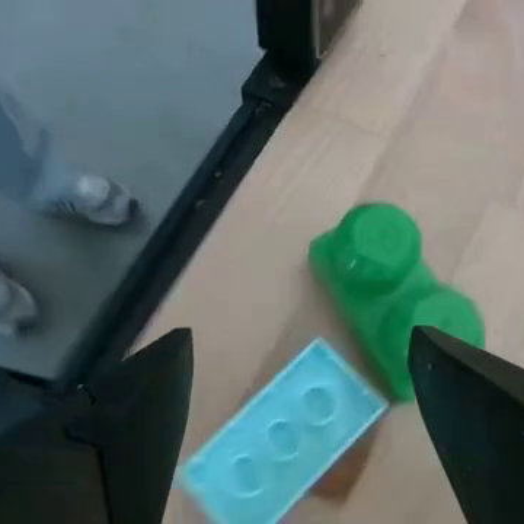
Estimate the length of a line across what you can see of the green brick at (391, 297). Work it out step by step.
Real size ~ 3.4 cm
Opposite edges: (348, 329), (430, 270)
Size in the image = sqrt((430 - 348)**2 + (329 - 270)**2) = 101 px
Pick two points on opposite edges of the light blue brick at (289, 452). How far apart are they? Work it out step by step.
Real size ~ 3.2 cm
Opposite edges: (243, 405), (317, 481)
Size in the image = sqrt((317 - 243)**2 + (481 - 405)**2) = 106 px
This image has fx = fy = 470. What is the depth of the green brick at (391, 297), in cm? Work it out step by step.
Distance = focal length * real size / size in the image = 470 * 3.4 / 101 = 15.8 cm
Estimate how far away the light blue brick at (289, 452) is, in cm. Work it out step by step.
Distance = focal length * real size / size in the image = 470 * 3.2 / 106 = 14.2 cm
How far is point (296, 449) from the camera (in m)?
0.15
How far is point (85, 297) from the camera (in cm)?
91.7
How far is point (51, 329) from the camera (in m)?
0.90
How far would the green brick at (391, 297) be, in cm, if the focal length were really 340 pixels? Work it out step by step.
Distance = focal length * real size / size in the image = 340 * 3.4 / 101 = 11.4 cm
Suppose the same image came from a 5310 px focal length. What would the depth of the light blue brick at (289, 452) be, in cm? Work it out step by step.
Distance = focal length * real size / size in the image = 5310 * 3.2 / 106 = 160.3 cm
